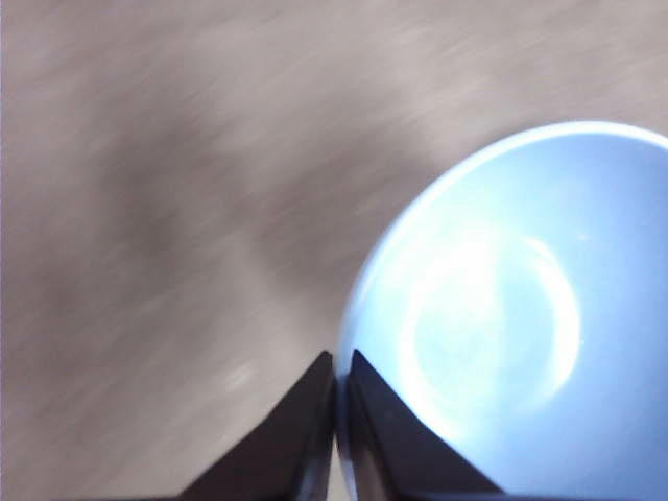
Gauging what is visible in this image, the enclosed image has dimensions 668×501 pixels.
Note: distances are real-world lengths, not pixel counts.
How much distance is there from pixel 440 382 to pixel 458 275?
0.04 meters

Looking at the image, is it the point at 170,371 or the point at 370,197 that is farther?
the point at 370,197

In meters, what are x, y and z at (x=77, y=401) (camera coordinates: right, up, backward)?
(-0.134, -0.076, -0.242)

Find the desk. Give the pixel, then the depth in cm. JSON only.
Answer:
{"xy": [176, 188], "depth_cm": 28.1}

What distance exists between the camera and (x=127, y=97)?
0.944 feet

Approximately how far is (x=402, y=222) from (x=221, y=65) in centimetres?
24.4

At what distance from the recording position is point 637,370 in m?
0.16

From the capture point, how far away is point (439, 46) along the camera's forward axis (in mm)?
356

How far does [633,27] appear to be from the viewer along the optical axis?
1.360 ft

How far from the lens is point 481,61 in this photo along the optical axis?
14.28 inches

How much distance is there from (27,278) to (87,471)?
104 mm

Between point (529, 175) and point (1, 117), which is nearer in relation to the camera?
point (529, 175)

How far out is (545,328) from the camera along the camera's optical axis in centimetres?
16.6

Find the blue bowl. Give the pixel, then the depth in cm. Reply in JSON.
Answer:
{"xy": [511, 324], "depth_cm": 16.6}

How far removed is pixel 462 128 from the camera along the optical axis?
34.3cm

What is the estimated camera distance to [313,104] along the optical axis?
1.043ft

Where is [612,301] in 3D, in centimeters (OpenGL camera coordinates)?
(9.2, -1.7, -16.3)

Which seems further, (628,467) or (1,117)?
(1,117)

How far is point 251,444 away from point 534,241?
0.12 m
